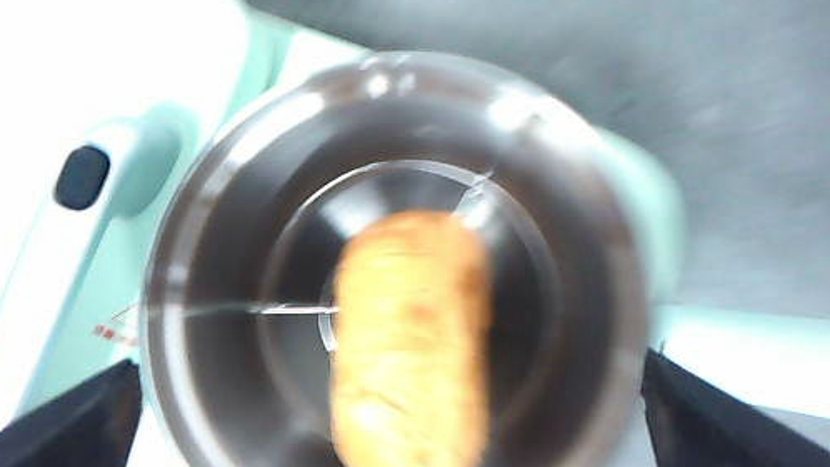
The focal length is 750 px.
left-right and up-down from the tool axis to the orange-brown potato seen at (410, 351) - right 5 millimeters, down 46 millimeters
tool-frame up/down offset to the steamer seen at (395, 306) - down 36 millimeters
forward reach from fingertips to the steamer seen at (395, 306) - 89 millimeters
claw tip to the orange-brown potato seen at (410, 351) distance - 93 millimeters
